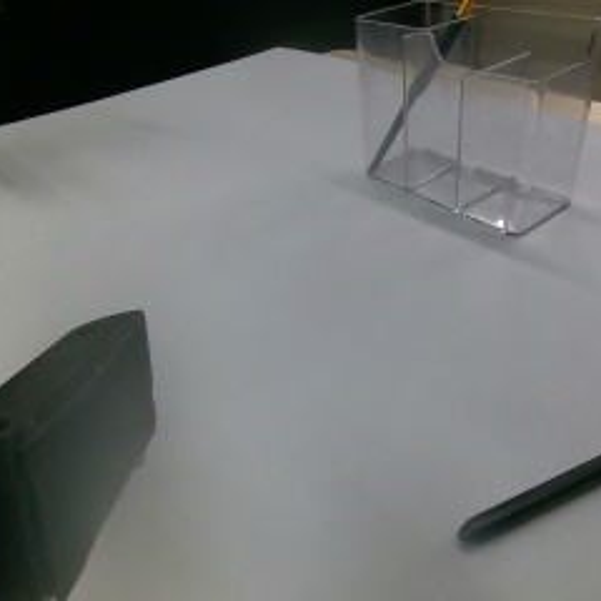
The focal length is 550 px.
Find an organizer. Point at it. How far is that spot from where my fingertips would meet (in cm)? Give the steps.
Where the fingertips would meet: pixel (382, 331), depth ≈ 11.2 cm
Organizer: pixel (474, 81), depth ≈ 27.0 cm
Forward = object depth − fingertip depth = 27.0 − 11.2 = 15.8 cm
Right of the fingertips ≈ 5.8 cm
Down from the fingertips ≈ -11.5 cm
Straight-line distance = √(forward² + right² + down²) = √(15.8² + 5.8² + (-11.5)²) = 20.4 cm
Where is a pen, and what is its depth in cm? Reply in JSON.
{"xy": [519, 509], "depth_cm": 17.0}
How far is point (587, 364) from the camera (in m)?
0.221
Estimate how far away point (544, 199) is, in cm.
29.9
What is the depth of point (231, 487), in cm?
19.1
